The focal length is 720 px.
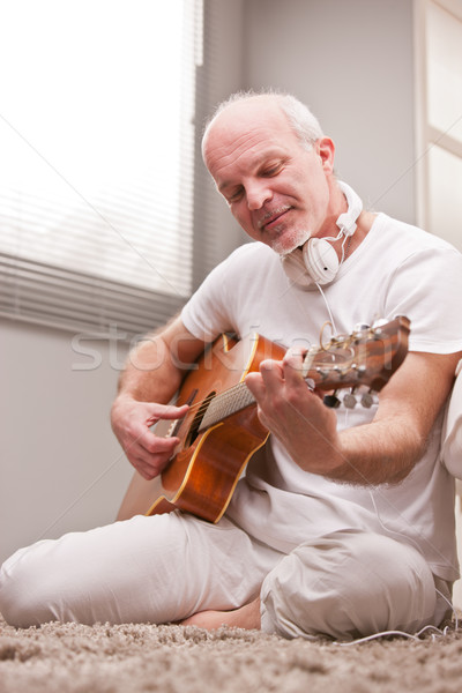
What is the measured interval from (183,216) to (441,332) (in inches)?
63.3

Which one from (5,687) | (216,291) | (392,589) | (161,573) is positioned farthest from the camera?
(216,291)

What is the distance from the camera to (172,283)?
2.44 m

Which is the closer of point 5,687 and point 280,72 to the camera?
point 5,687

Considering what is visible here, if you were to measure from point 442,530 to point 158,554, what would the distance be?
464mm

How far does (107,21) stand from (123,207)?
0.63 meters

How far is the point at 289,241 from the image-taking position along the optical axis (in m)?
1.26

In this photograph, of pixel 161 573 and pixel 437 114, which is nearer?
pixel 161 573

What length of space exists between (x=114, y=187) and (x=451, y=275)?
144cm

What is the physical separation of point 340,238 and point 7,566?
2.66ft

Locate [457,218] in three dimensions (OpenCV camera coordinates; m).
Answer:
(0.65, -0.36, 2.05)

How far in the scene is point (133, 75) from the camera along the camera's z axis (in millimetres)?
2422

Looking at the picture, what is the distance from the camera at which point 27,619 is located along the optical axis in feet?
3.87

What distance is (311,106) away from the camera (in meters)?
2.51

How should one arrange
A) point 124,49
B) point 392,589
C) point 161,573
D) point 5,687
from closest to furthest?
point 5,687
point 392,589
point 161,573
point 124,49

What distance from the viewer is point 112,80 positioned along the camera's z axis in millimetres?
2354

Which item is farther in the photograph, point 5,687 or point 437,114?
point 437,114

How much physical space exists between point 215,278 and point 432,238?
19.4 inches

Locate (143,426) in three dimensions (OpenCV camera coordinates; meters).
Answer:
(-0.18, 0.16, 1.47)

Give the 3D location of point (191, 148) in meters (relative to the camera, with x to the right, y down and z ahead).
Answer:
(-0.14, -0.71, 2.58)

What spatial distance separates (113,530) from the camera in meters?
1.24

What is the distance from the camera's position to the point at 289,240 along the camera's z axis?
126 cm

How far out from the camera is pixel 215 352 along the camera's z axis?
61.0 inches
